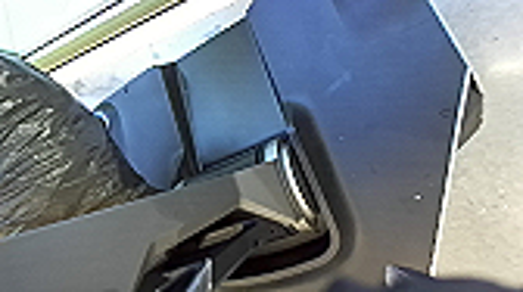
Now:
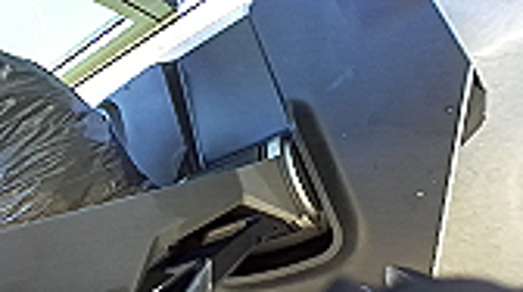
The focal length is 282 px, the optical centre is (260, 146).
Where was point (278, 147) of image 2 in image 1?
[275, 150]
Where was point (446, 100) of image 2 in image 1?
[443, 104]
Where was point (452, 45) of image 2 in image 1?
[449, 48]
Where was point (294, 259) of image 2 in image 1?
[291, 262]
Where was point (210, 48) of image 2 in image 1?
[207, 50]
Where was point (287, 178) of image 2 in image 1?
[284, 181]
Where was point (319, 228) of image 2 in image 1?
[316, 231]
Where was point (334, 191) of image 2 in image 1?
[331, 193]
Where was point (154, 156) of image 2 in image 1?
[151, 159]
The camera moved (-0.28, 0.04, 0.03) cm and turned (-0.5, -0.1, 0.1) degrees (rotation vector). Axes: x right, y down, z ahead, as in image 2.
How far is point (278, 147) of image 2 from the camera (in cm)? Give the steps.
In image 1: (275, 150)
Lens distortion: small
Without the rotation = (275, 150) rotated by (0.5, 0.1, -0.1) degrees = (275, 148)
Disparity in x = 275 - 278 = -3 px, too small to triangulate
Depth by eye ≈ 33.7 cm
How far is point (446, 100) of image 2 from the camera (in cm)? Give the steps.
In image 1: (443, 104)
Lens distortion: small
Without the rotation = (443, 104) rotated by (0.5, 0.1, -0.1) degrees = (444, 101)
Disparity in x = 444 - 446 = -2 px, too small to triangulate
Depth by eye ≈ 34.1 cm
